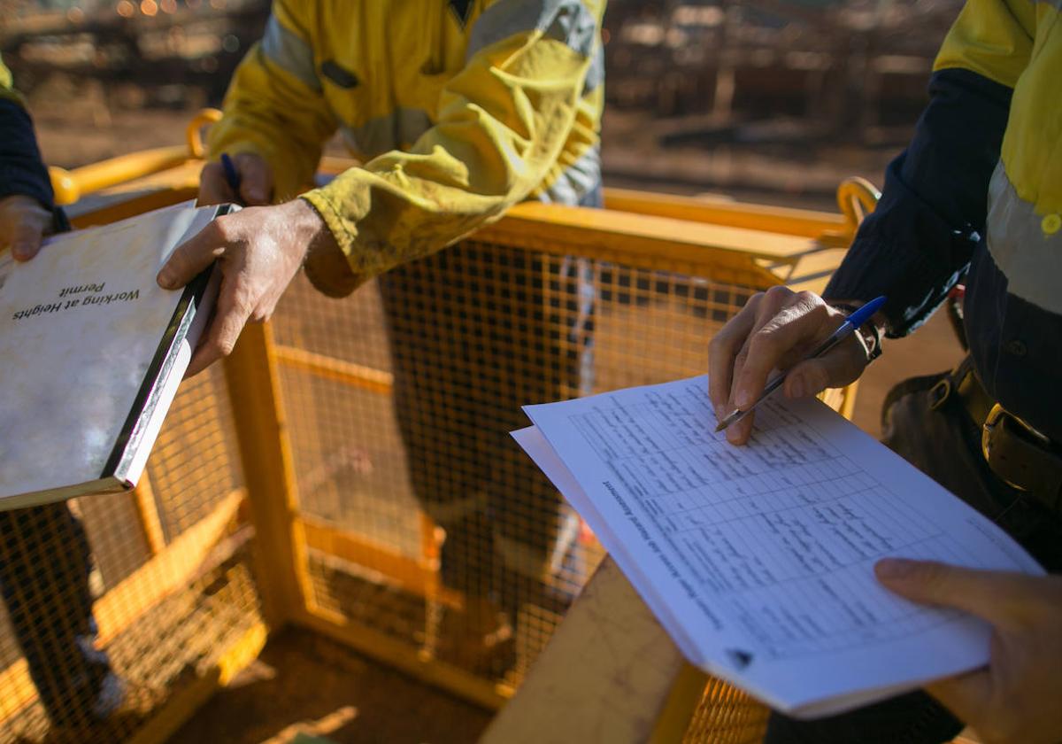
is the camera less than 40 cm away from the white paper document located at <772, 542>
Nope.
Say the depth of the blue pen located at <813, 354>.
64.8 cm, roughly.
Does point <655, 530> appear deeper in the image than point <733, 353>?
Nope.
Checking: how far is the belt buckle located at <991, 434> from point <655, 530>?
About 25.9 cm apart.
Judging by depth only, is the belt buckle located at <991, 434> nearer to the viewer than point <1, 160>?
Yep.
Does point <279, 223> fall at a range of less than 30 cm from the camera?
Nope.
